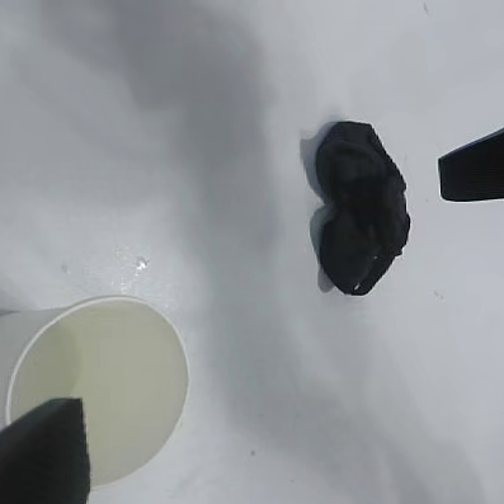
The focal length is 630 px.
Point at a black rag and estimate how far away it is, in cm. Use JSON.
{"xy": [361, 180], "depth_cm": 42.5}
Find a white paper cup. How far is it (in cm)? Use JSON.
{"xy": [109, 352], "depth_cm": 28.6}
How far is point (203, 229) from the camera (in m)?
0.360
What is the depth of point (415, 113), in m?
0.513
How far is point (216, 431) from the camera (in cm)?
37.0
